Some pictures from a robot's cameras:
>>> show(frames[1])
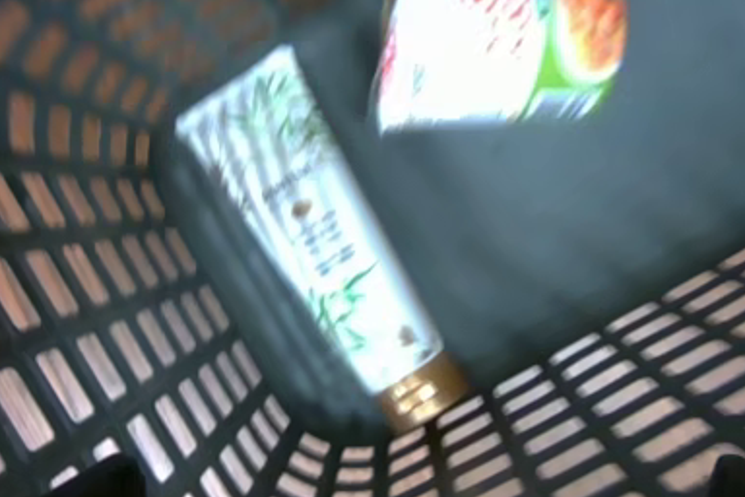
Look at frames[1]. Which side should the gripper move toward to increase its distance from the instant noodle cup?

left

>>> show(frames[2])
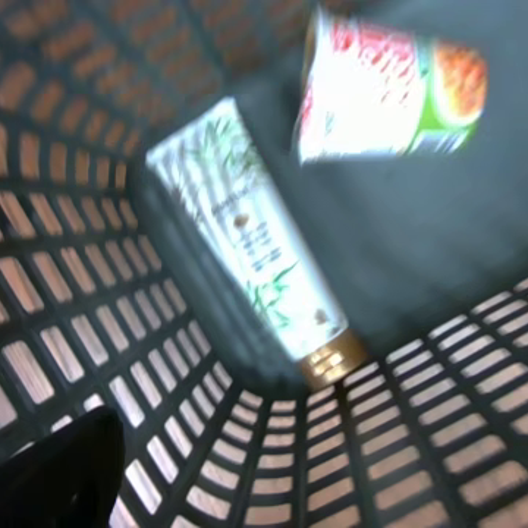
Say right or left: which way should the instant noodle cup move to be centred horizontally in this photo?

left

